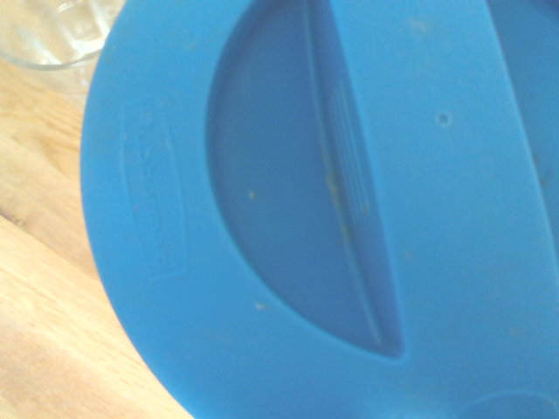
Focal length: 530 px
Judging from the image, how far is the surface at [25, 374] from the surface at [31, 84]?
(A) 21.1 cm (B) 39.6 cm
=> A
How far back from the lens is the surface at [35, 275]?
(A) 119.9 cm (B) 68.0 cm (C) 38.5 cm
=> C
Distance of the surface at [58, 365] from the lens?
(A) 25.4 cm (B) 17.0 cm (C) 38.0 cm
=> C
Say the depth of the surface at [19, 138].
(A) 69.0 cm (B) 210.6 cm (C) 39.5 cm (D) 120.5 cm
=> C
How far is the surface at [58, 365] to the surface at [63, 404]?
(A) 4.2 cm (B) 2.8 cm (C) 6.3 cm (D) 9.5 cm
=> B
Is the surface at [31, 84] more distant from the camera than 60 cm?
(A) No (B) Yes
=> A
